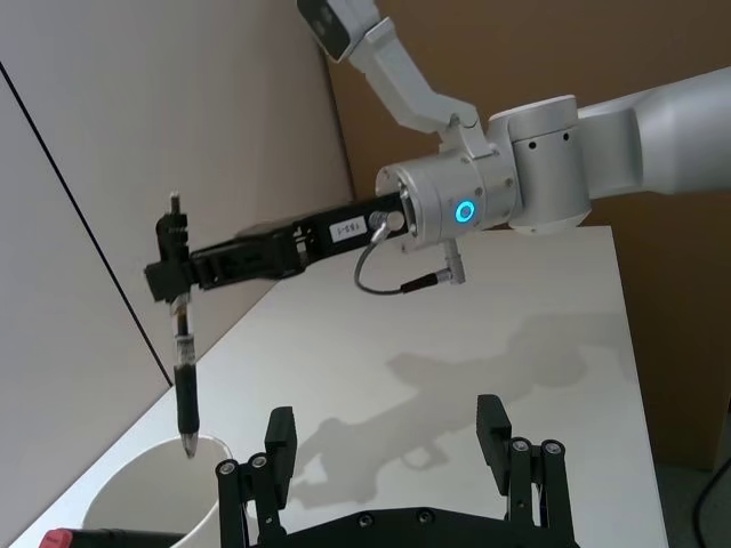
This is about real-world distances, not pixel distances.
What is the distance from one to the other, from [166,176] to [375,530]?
513 millimetres

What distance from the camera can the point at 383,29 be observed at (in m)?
0.262

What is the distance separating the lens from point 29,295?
40.1cm

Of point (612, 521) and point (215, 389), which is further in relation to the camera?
point (215, 389)

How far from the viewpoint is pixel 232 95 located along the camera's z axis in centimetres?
63.4

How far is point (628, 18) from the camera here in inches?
23.91

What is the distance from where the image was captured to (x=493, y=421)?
0.161 m

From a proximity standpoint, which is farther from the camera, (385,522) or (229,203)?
(229,203)

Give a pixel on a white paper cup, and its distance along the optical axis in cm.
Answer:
(131, 494), 28.2 cm

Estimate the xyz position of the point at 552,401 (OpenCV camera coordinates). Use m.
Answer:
(0.172, 0.124, 0.415)

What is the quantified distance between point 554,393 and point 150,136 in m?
0.514

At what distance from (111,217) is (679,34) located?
29.31 inches

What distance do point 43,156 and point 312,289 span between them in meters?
0.386

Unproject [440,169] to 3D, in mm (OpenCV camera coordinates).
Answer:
(45, -61, 279)

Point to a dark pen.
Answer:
(184, 378)

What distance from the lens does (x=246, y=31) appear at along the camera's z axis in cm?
65.4

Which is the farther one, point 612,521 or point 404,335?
point 404,335

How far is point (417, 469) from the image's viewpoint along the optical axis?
0.371 meters

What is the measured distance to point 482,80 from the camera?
2.370 ft
